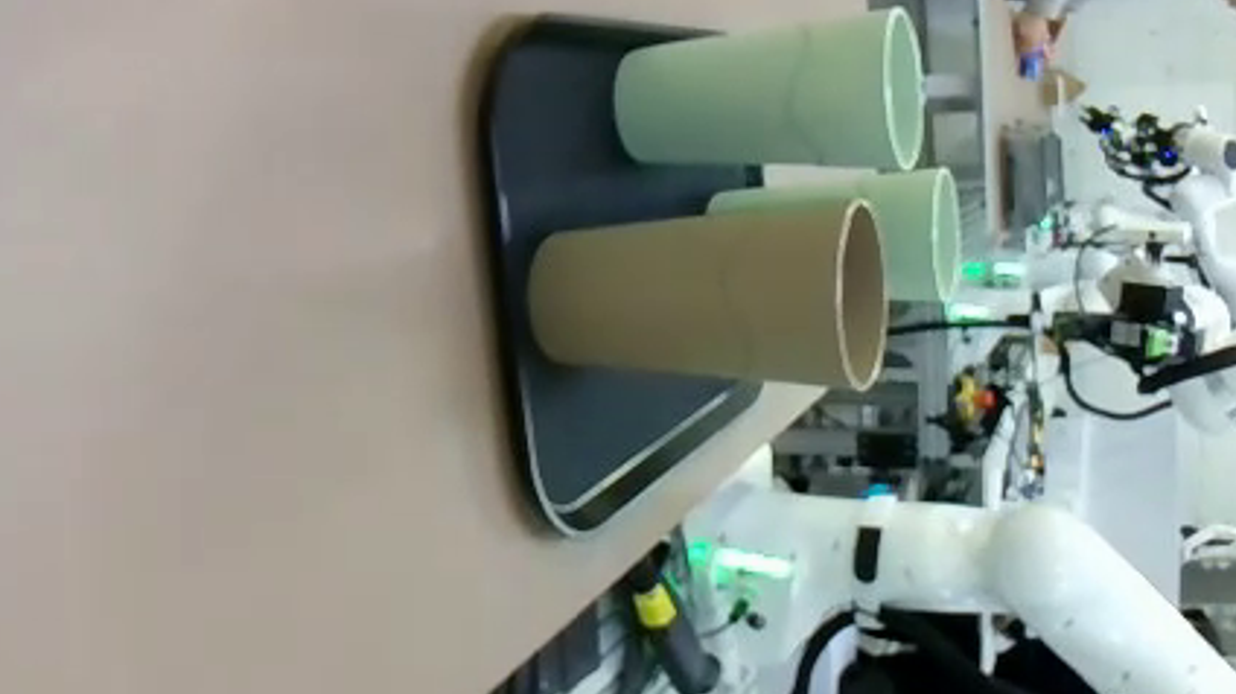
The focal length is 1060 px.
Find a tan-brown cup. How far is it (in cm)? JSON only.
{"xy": [706, 293], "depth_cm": 46.2}
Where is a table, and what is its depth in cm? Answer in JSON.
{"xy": [182, 514], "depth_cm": 30.9}
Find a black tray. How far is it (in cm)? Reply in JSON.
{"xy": [593, 453], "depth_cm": 56.8}
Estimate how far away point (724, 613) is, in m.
1.038
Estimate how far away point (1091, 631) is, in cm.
92.6
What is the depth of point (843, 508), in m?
1.067
